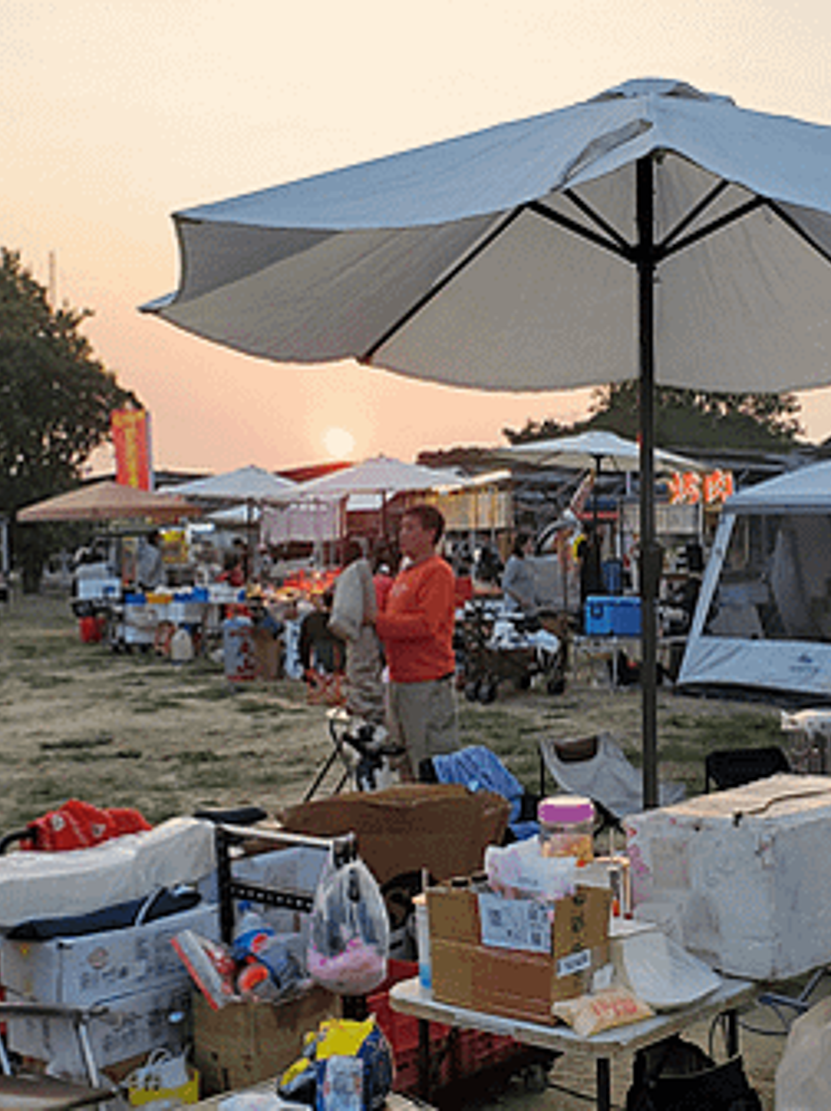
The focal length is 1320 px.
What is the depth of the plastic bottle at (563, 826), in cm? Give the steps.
Edge pixels: (579, 796), (579, 866)
Real size ≈ 19.9 cm
Size in pixels = 866 − 796 = 70 px
Depth = focal length × real size / size in pixels = 1320 × 19.9 / 70 = 375.3 cm
